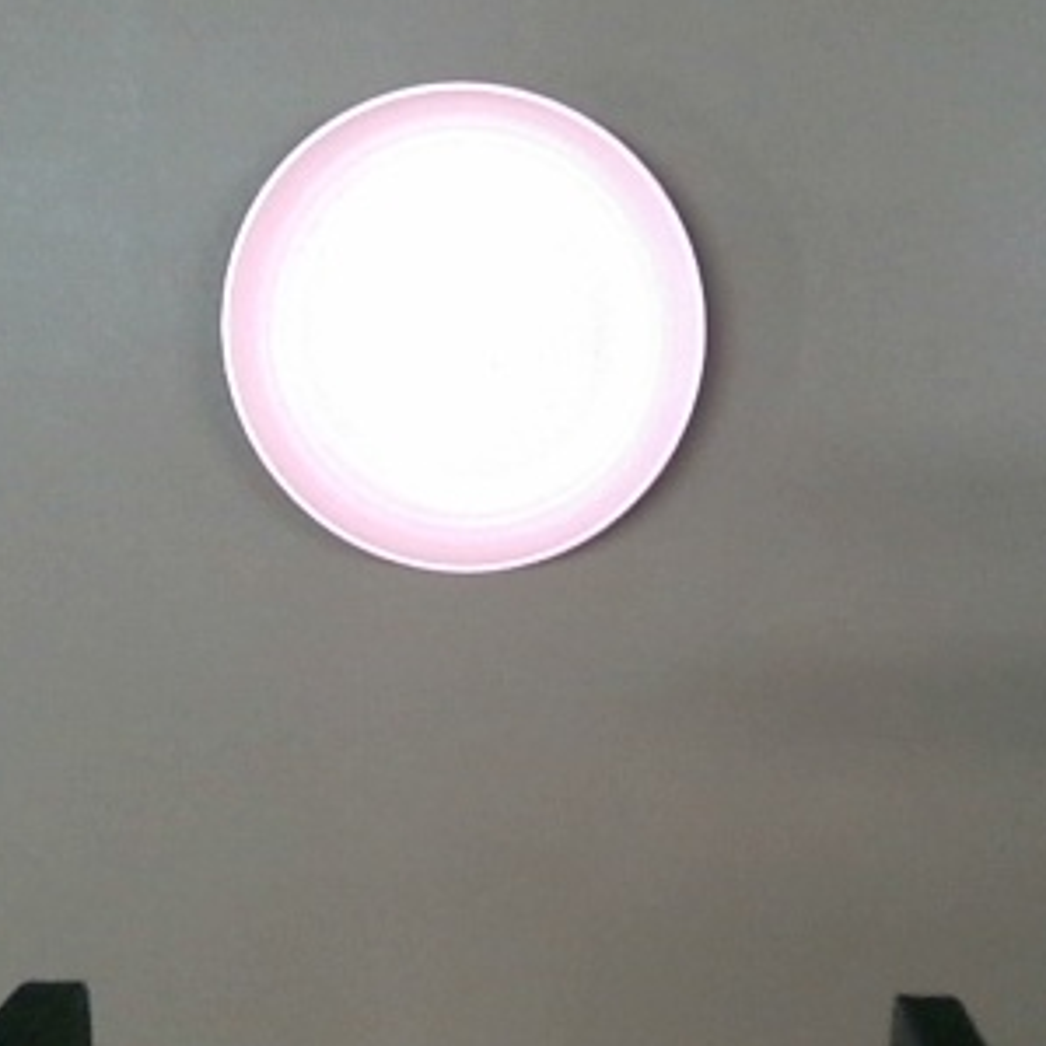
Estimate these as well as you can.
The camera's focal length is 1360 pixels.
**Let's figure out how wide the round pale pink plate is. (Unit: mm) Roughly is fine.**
198

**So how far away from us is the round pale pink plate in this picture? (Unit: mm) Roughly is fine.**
572

